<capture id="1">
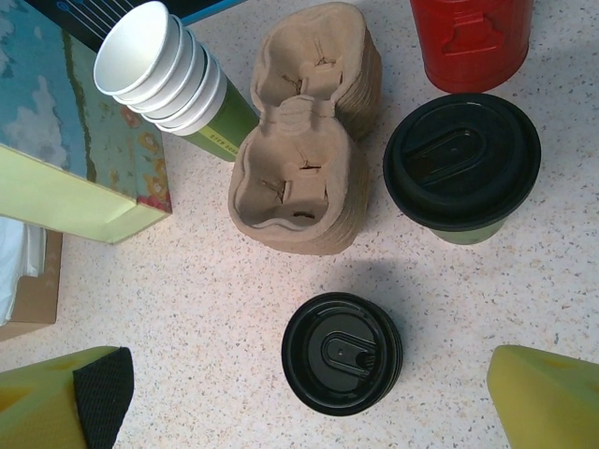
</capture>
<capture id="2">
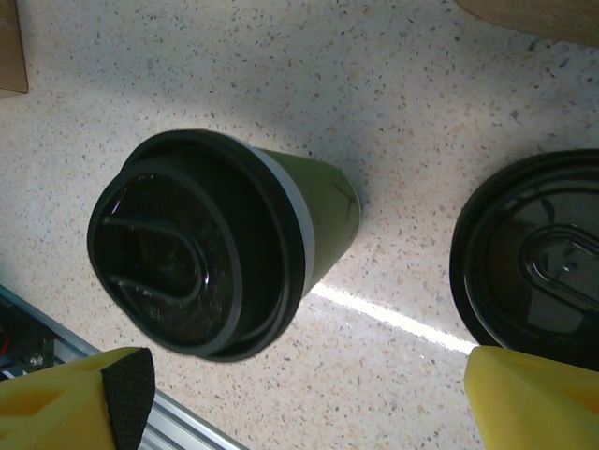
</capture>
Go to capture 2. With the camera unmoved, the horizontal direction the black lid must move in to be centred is right.
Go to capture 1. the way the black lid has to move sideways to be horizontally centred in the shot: left.
